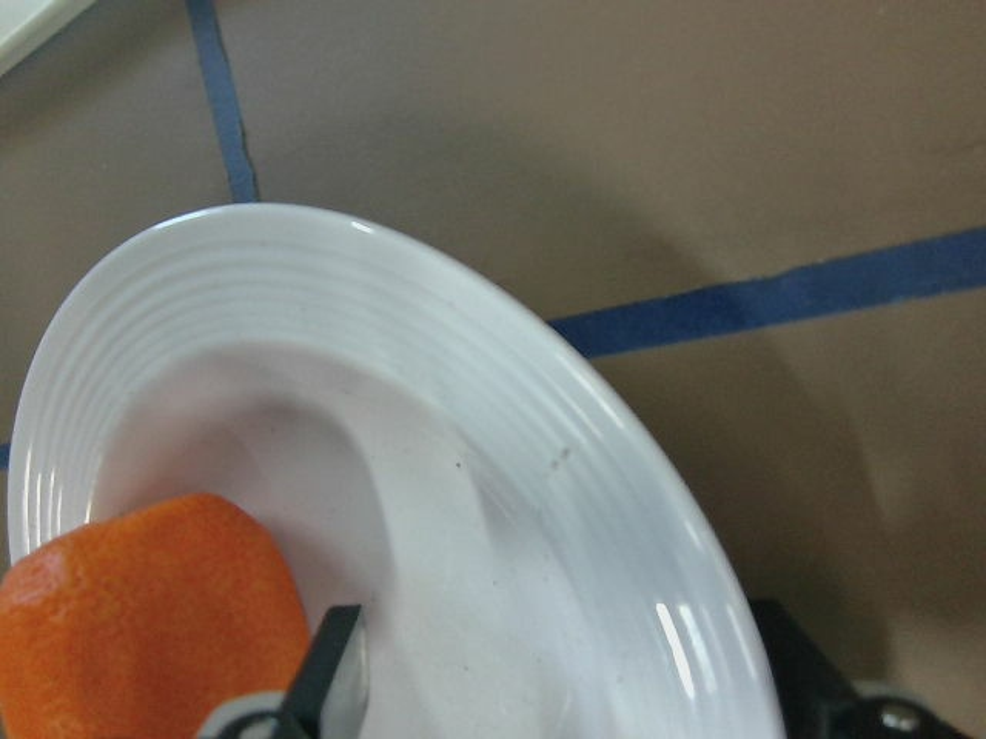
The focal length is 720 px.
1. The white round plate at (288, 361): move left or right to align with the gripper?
right
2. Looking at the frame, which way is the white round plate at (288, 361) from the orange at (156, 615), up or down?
up
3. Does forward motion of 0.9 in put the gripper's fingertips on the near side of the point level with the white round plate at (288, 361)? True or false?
False
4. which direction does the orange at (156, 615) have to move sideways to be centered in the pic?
right
